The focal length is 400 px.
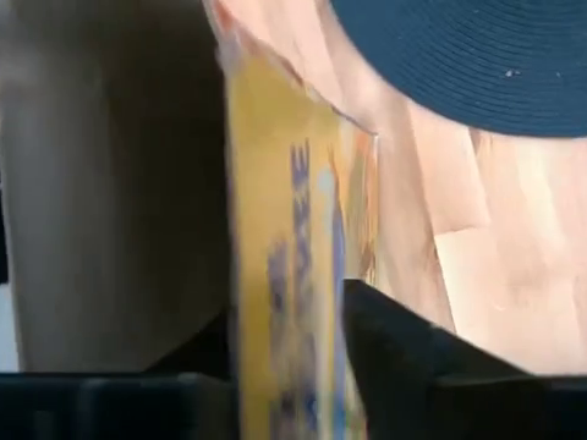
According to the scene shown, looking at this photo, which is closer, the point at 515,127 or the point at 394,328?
the point at 394,328

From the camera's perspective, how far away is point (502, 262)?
33.9 centimetres

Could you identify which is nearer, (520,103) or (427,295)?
(520,103)

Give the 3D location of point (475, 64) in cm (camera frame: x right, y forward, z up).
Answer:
(14.2, 31.8, 12.3)

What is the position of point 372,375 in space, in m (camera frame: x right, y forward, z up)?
(0.017, 0.085, -0.033)

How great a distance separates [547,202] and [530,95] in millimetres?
85

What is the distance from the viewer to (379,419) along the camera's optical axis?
0.08 meters

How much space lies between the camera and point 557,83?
308mm

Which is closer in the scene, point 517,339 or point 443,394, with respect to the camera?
point 443,394

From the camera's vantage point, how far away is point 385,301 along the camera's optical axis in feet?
0.29

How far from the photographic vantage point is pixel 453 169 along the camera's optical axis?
1.105 ft

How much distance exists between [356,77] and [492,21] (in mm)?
108

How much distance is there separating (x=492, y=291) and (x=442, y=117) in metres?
0.15

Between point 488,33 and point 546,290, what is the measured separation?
211 millimetres

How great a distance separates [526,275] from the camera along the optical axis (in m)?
0.34

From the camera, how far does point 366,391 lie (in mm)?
90

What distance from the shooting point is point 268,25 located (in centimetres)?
35.2
